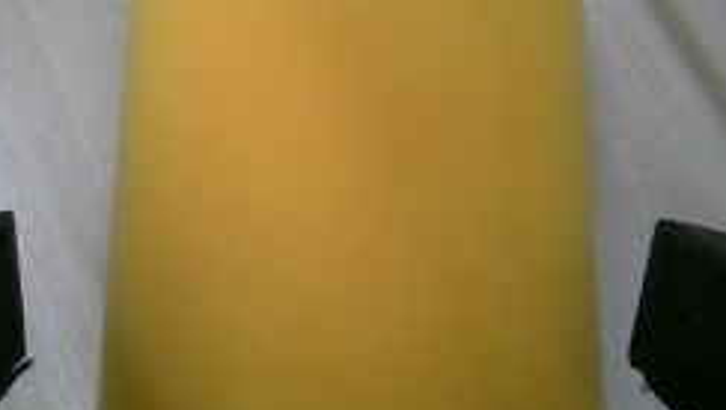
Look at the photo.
Q1. What's the camera's distance to the point at (614, 313)?
(A) 21 cm (B) 13 cm
A1. (B) 13 cm

Q2. Can you estimate how far the point at (605, 7) is from the point at (614, 313)?
(A) 10 cm (B) 6 cm (C) 16 cm
A2. (B) 6 cm

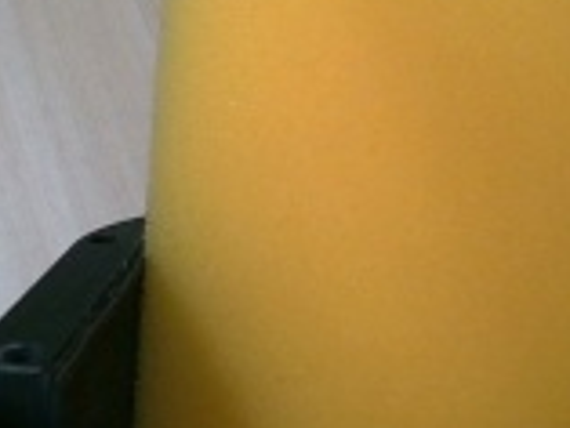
Q3. What's the camera's distance to the yellow sponge located at (459, 244)?
(A) 15 cm (B) 8 cm
A3. (B) 8 cm

Q4. Can you estimate how far the point at (252, 183) is from the yellow sponge located at (459, 244)? [cm] A rough figure will do.
A4. 2 cm

